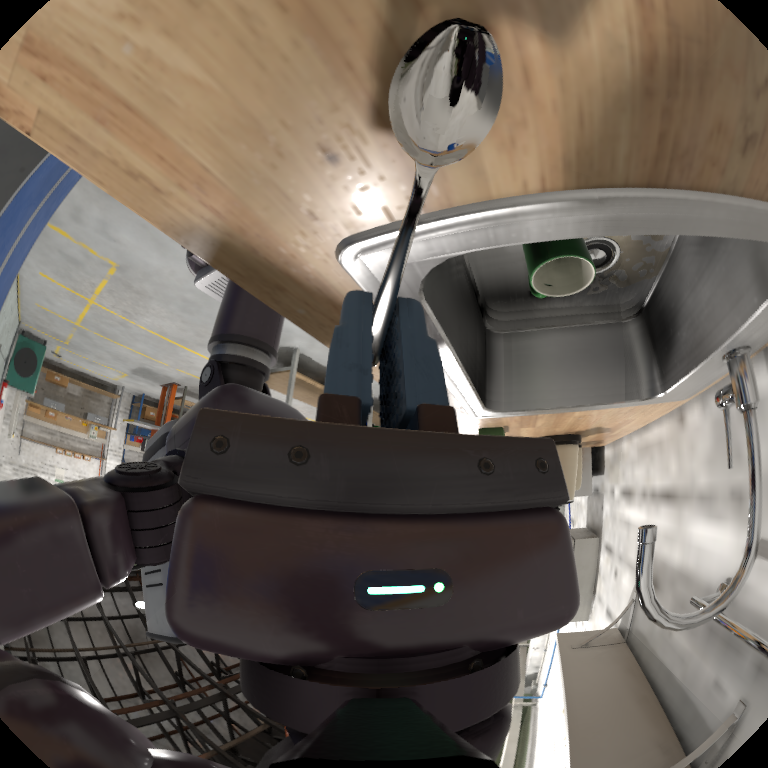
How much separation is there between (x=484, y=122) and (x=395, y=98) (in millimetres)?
24

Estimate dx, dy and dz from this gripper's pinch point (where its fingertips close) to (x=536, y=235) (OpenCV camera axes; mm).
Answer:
(93, -64, 22)

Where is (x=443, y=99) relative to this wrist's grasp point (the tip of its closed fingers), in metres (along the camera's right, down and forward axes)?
(0.020, -0.054, -0.072)

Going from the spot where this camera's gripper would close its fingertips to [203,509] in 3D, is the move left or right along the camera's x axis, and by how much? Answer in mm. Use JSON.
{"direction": "left", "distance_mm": 32}

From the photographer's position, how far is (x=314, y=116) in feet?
0.311

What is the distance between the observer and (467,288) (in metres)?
0.424

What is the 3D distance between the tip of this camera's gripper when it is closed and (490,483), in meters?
0.083

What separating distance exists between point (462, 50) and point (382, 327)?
0.344 feet

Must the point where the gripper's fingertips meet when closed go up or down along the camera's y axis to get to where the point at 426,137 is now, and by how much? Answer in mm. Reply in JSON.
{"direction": "up", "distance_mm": 45}

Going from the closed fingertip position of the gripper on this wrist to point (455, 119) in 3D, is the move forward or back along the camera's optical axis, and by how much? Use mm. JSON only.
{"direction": "back", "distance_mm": 68}

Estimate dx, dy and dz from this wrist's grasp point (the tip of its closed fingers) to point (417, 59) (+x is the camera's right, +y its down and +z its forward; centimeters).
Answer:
(1.2, -5.9, -8.3)

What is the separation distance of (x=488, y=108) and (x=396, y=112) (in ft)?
0.081

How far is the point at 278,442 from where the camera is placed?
0.062m

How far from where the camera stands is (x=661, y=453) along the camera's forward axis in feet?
1.902

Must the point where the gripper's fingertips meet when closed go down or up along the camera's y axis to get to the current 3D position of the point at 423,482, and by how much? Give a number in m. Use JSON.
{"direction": "down", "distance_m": 0.045}

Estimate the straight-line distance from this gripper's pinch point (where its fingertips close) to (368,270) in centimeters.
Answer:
9.0

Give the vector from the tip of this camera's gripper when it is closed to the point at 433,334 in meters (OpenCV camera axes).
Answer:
(0.050, -0.024, 0.157)

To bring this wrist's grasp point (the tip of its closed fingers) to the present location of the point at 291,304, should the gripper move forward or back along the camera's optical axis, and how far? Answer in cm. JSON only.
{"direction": "forward", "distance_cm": 12.1}

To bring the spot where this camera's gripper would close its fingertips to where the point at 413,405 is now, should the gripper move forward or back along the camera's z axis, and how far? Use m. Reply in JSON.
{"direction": "back", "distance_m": 0.044}

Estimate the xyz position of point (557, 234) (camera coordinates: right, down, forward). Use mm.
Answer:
(103, -89, 147)
